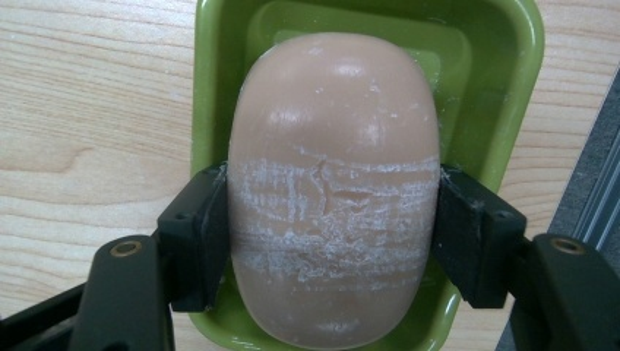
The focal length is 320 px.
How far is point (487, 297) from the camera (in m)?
0.07
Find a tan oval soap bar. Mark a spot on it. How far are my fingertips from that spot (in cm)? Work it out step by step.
Where the fingertips would meet: pixel (334, 193), depth ~ 11.2 cm
Tan oval soap bar: pixel (334, 155), depth ~ 7.1 cm
Forward = object depth - fingertip depth = 7.1 - 11.2 = -4.1 cm
Right of the fingertips ~ -0.3 cm
Down from the fingertips ~ -1.1 cm
Distance = sqrt(forward**2 + right**2 + down**2) = sqrt((-4.1)**2 + (-0.3)**2 + (-1.1)**2) = 4.3 cm
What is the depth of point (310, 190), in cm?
7.4
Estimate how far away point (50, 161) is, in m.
0.14
